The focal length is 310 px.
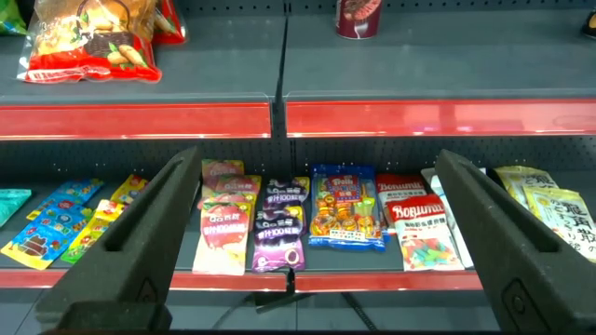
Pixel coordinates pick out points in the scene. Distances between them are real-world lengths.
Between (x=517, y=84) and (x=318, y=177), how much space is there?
455 millimetres

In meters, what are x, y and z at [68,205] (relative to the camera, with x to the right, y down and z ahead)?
(-0.568, 0.074, 0.762)

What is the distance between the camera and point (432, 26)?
482 millimetres

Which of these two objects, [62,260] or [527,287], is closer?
[527,287]

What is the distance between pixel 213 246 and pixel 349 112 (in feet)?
1.425

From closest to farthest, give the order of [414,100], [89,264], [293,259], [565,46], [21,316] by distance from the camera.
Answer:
[89,264] < [414,100] < [565,46] < [293,259] < [21,316]

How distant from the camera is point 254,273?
605 millimetres

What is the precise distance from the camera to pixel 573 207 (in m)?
0.669

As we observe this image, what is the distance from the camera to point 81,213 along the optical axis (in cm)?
74.6

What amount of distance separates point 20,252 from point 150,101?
629 millimetres

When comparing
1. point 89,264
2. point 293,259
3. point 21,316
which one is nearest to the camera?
point 89,264

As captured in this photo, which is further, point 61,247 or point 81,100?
point 61,247

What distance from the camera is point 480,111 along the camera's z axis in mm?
328

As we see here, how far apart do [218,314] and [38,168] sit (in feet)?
2.160

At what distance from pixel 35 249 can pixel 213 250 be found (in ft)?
1.380

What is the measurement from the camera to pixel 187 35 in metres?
0.474

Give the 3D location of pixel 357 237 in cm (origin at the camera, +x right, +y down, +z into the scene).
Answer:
(12.6, 12.8, 62.5)

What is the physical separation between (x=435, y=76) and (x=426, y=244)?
0.378m

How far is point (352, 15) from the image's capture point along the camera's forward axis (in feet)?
1.419

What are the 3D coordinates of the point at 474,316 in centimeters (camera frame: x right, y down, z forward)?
(51.6, 40.7, 87.5)

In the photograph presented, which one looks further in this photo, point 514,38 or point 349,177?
point 349,177

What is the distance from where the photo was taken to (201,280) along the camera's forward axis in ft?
2.037

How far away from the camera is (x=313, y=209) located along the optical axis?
2.204ft
